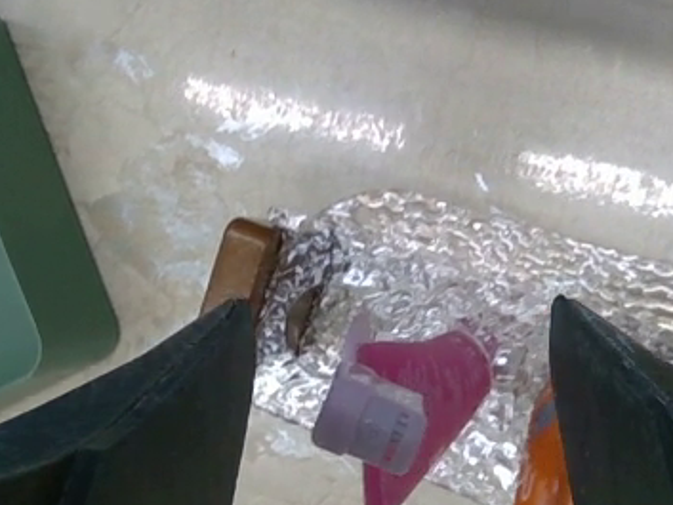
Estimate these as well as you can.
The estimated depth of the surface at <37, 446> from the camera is 7.9cm.
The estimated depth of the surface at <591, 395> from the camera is 11.0cm.
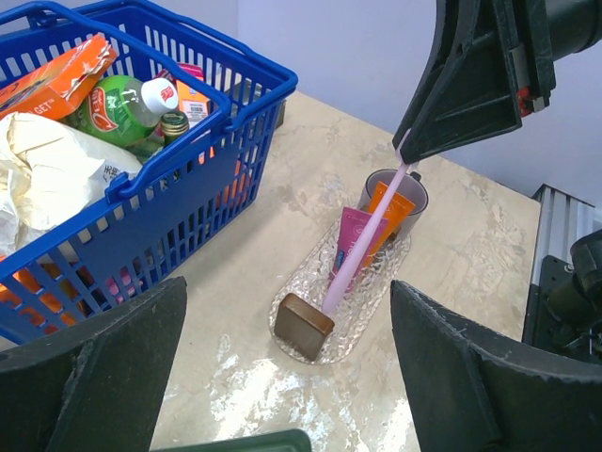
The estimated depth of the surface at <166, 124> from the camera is 36.4cm.
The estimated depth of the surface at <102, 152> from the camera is 30.3cm.
